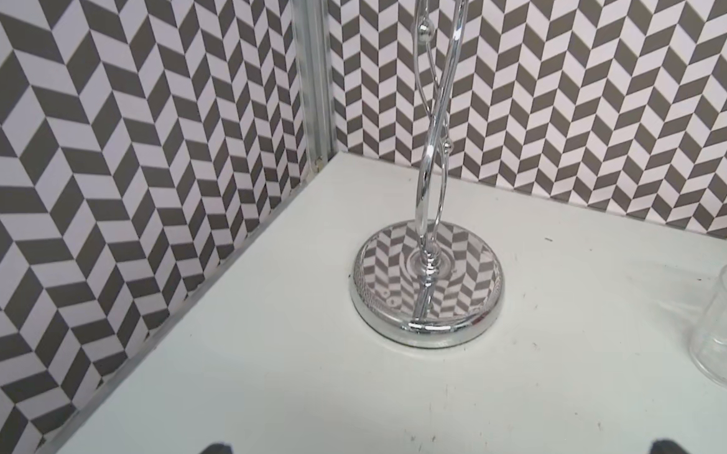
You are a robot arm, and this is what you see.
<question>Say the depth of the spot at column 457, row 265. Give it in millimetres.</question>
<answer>442 mm</answer>
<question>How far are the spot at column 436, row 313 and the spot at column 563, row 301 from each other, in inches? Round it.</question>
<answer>6 in</answer>
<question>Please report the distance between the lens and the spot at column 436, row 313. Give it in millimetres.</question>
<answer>395 mm</answer>
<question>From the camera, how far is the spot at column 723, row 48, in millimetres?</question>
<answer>390 mm</answer>
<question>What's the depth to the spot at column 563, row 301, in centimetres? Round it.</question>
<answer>43 cm</answer>
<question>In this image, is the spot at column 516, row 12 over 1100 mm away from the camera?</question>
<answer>No</answer>
